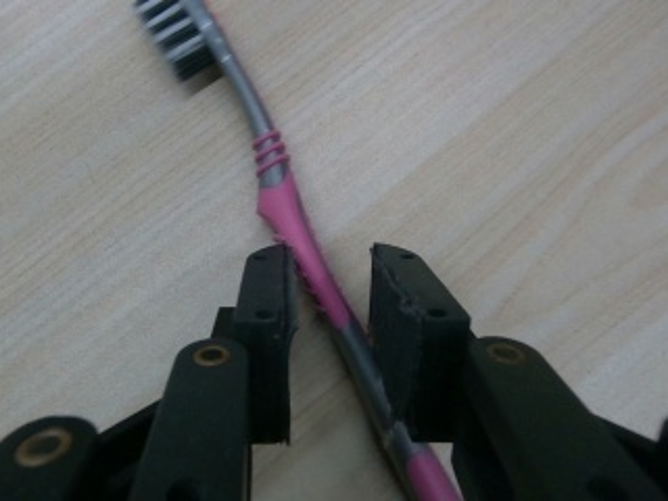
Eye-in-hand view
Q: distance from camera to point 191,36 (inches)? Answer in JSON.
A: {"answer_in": 5}
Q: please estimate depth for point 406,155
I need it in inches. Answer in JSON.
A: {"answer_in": 5}
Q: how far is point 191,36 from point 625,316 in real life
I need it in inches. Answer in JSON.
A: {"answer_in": 5}
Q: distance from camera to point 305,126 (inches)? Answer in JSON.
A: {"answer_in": 5}
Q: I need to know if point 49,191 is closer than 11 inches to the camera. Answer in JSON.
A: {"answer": true}
